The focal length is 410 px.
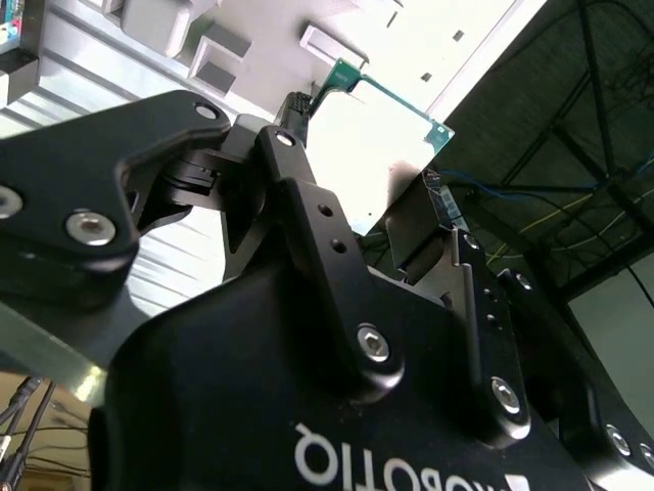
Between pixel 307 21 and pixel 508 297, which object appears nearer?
pixel 508 297

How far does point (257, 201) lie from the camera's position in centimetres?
10.9

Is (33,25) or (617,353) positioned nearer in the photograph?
(33,25)

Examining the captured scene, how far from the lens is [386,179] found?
0.157 metres

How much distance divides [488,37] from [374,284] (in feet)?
1.108

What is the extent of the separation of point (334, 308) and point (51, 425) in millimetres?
1326

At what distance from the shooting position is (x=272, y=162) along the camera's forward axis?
0.103m

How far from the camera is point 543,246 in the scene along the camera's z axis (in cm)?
154.9

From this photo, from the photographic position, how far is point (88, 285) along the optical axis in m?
0.061

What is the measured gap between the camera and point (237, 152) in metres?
0.111

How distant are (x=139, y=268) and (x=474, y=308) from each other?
512 millimetres

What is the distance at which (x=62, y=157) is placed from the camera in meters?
0.071

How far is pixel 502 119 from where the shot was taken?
1203 mm

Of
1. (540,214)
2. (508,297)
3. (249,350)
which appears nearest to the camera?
(249,350)

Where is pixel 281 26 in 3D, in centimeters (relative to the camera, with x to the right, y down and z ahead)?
(-3.5, -17.8, 32.8)

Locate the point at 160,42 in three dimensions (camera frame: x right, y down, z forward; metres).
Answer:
(-0.085, -0.105, 0.209)

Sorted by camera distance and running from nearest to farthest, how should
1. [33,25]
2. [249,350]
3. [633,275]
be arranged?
[249,350] → [33,25] → [633,275]

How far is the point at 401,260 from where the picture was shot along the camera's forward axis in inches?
5.85

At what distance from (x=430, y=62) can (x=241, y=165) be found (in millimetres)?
303

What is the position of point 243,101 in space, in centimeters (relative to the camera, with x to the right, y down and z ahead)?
(-7.6, -13.4, 38.0)

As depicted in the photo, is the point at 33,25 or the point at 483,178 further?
the point at 483,178

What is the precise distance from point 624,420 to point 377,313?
0.239 ft

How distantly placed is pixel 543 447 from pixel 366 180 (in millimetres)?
103
